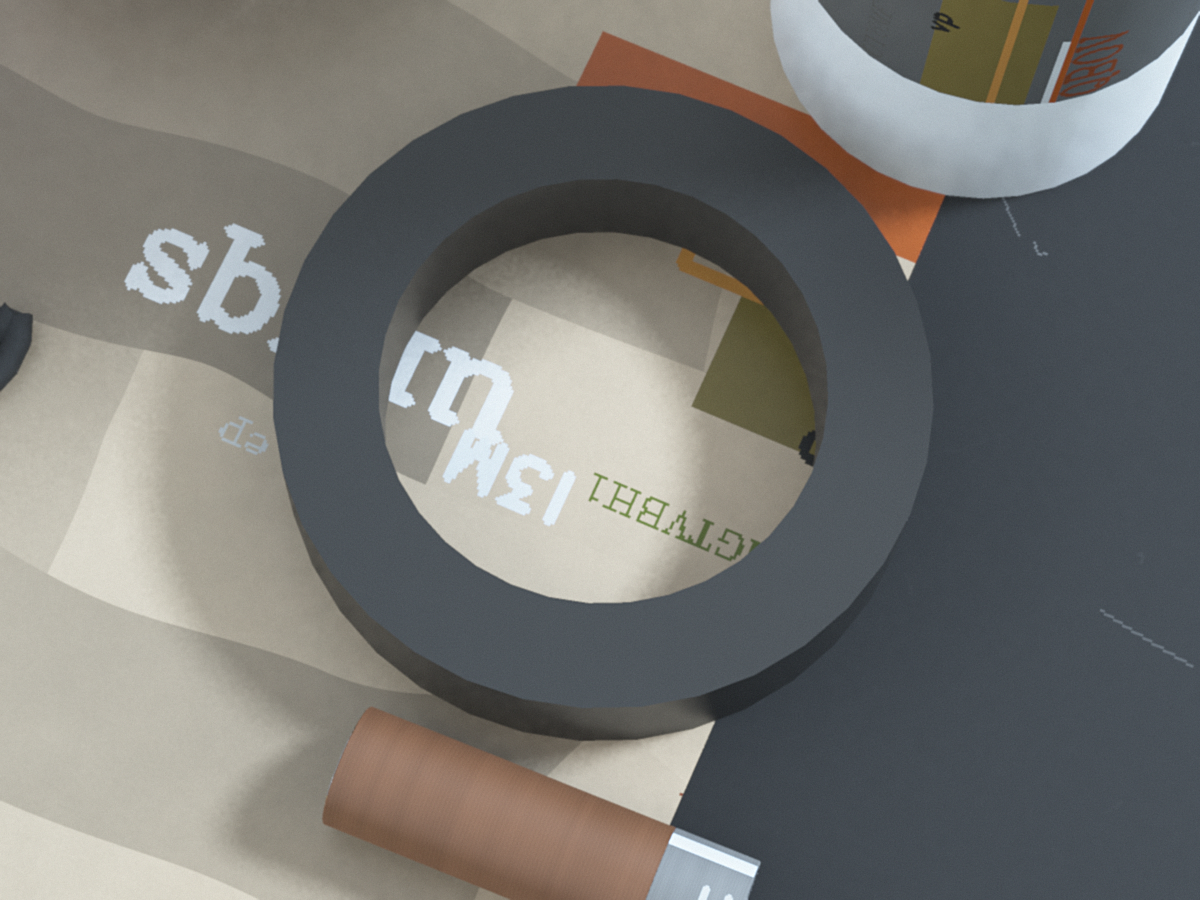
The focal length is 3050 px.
What depth would a depth sensor at the camera report for pixel (853, 434)? Reply in plain English.
About 0.51 m from the camera.
Tell me how far it is between pixel (90, 875) and pixel (853, 434). Reply in plain English.
They're about 0.15 m apart.
Estimate the distance from the camera to pixel (90, 875). Reply in plain English.
Somewhere near 0.51 m.
Quick one: depth of pixel (951, 461)? Reply in plain English.
It's roughly 0.54 m from the lens.
How far away from the viewer does pixel (840, 120) sit? Reply in plain English.
About 0.55 m from the camera.
